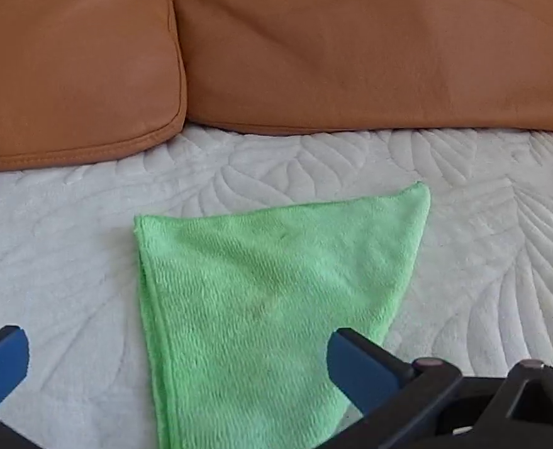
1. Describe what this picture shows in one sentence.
A folded green cloth lies on a white quilted surface in front of brown leather-like cushions, with blue-tipped gripper fingers at the lower edges.
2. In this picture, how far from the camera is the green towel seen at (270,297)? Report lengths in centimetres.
25.9 cm
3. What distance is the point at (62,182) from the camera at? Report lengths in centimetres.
35.5 cm
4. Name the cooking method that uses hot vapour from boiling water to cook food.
Steaming
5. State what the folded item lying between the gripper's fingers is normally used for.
Wiping or drying things
